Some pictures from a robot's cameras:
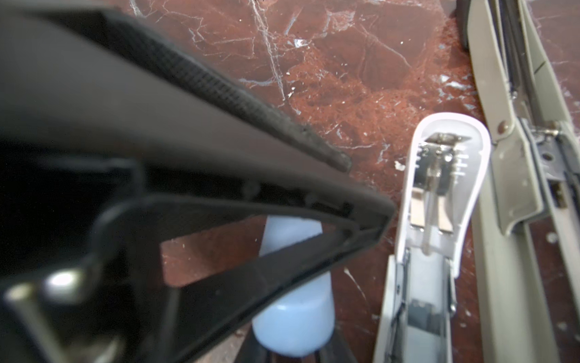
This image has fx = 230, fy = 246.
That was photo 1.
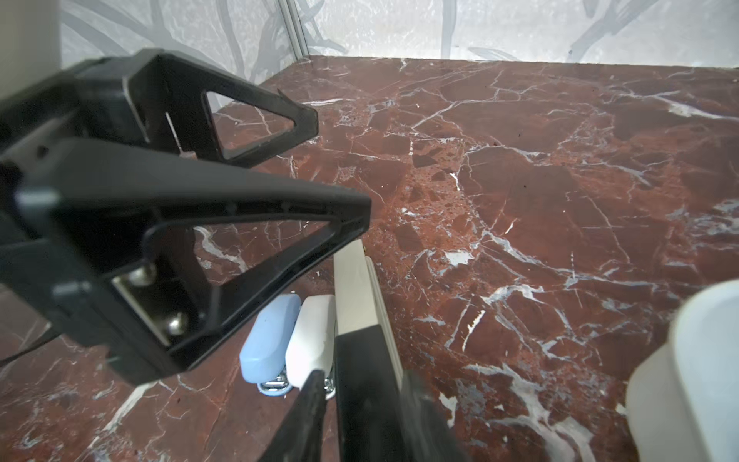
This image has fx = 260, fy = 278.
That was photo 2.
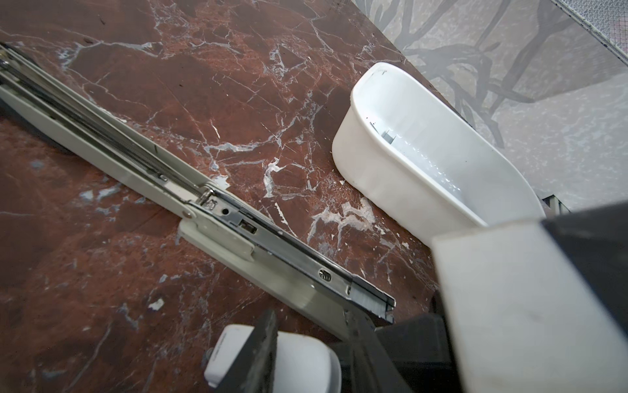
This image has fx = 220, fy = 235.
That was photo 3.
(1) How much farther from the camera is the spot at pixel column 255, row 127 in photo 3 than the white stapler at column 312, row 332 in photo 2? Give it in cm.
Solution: 5.0 cm.
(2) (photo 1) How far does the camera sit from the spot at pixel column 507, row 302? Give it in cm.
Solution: Approximately 9.0 cm.
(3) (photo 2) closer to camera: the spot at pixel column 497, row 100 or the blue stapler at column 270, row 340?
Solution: The blue stapler at column 270, row 340.
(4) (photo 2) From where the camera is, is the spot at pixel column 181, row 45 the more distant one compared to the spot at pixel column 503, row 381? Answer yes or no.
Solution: Yes.
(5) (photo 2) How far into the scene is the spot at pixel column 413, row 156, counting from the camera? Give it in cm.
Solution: Approximately 31.0 cm.
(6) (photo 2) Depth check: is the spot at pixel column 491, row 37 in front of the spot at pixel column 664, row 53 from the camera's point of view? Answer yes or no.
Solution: No.
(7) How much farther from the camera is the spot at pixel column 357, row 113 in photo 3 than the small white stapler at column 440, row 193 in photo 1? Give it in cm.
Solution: 8.1 cm.
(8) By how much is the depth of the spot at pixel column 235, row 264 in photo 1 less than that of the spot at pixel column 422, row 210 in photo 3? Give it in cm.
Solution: 7.7 cm.
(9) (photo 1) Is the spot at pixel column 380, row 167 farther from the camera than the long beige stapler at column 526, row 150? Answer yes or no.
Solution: Yes.
